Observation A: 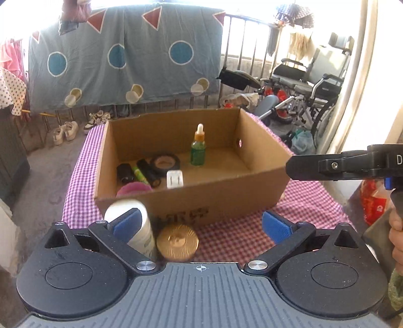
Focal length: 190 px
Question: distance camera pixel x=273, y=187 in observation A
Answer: Maybe 0.289 m.

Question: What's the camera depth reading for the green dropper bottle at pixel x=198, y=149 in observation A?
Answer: The depth is 0.380 m.

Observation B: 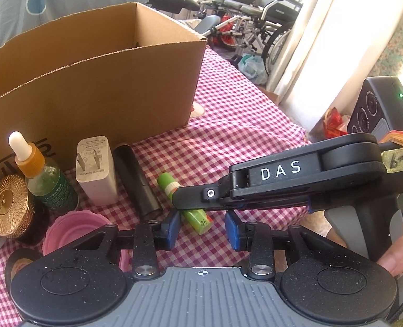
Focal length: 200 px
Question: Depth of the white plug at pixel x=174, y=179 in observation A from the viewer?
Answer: Close to 0.309 m.

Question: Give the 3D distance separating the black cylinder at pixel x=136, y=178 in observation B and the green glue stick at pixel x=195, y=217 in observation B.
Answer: Close to 0.060 m.

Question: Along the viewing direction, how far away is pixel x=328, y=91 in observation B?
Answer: Somewhere near 0.812 m.

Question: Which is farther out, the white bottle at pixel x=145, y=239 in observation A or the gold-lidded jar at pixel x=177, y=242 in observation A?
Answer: The farther one is the gold-lidded jar.

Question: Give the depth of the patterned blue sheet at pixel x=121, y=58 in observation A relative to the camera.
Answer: Close to 1.171 m.

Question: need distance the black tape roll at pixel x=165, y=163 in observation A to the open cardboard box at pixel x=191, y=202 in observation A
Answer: 0.179 m

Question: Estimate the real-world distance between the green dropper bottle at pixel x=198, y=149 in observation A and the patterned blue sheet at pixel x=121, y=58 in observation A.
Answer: Roughly 1.269 m in a straight line.

